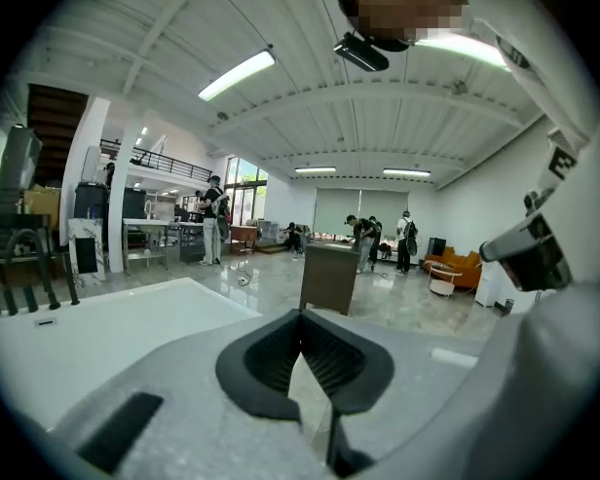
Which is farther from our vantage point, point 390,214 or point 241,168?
point 241,168

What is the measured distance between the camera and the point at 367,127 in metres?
2.158

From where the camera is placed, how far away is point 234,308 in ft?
1.797

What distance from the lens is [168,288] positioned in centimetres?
56.1

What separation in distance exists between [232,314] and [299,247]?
172.12 inches

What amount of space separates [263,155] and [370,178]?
3.492 m

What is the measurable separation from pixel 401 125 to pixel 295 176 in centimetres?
385.8

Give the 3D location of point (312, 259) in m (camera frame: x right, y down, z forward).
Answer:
(0.110, 0.177, 1.316)

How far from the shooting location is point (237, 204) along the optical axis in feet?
16.787

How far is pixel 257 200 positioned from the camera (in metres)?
4.967

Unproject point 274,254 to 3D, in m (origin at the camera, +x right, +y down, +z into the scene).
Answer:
(-0.779, 0.443, 4.369)

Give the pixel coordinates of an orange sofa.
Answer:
[452, 262]

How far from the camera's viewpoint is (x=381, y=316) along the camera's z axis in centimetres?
145.9

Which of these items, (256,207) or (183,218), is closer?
(183,218)

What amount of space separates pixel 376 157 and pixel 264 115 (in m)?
2.623

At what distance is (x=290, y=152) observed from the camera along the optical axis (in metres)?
3.577

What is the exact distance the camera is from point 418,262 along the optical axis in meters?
4.157

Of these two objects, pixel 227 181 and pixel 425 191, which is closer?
pixel 425 191
